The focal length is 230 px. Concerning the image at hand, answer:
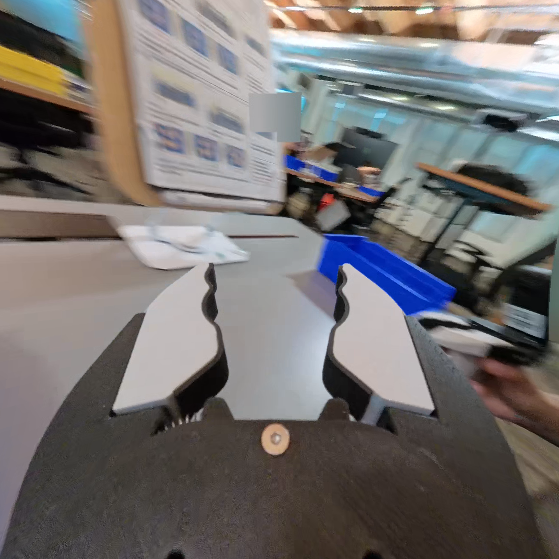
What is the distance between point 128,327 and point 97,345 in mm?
247

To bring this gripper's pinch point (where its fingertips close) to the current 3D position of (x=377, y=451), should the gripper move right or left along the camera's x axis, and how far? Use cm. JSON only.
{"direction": "right", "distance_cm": 2.2}

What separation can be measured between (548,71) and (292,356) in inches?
201.48

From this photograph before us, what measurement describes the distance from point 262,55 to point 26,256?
0.527m

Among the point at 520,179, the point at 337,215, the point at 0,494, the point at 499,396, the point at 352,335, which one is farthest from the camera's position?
the point at 337,215

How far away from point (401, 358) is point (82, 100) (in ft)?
6.328

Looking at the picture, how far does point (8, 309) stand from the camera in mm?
265

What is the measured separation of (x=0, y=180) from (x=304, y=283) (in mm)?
2228

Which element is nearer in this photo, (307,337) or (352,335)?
(352,335)

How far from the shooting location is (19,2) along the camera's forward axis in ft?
11.599

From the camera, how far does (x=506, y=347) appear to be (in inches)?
9.57

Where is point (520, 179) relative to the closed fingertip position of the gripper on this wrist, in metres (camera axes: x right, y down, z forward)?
(1.347, -0.550, 1.164)

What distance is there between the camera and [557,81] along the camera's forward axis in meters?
3.094

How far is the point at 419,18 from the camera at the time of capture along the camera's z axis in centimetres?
397.3

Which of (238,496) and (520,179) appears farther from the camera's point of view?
(520,179)

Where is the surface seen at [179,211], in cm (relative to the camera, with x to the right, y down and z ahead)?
(-28.5, -19.4, 66.6)

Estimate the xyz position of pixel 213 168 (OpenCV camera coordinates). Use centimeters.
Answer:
(-10.9, -18.3, 38.6)

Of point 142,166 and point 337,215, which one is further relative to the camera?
point 337,215

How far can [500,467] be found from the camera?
0.049 metres

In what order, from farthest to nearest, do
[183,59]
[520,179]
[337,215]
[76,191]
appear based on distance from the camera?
[337,215], [76,191], [520,179], [183,59]

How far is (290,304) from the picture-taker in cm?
47.2

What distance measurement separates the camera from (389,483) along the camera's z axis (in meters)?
0.044

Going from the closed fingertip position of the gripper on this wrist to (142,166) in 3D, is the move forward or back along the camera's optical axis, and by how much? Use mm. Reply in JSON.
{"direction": "forward", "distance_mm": 168}

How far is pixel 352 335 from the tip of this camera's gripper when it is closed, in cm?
7.5

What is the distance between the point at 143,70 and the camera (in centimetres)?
29.6

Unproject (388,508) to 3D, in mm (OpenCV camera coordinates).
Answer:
(19, 40, 41)

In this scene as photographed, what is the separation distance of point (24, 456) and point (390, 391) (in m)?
0.270
